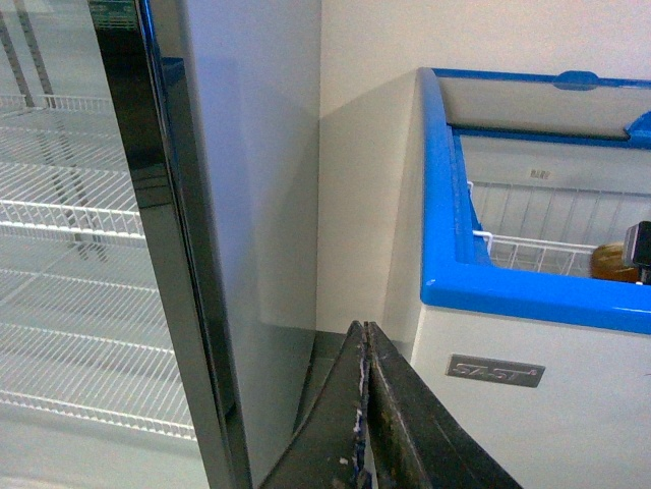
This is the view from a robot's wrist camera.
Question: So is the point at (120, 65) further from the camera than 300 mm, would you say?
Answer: nope

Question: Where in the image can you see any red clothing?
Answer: The camera can't see the red clothing from here.

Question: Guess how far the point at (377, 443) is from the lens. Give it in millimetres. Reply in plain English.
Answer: The photo places the point at (377, 443) at a depth of 80 mm.

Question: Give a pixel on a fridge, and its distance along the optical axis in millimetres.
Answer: (529, 295), 265 mm

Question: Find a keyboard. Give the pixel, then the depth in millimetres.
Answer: I'd need a view that shows the keyboard, and this one doesn't.

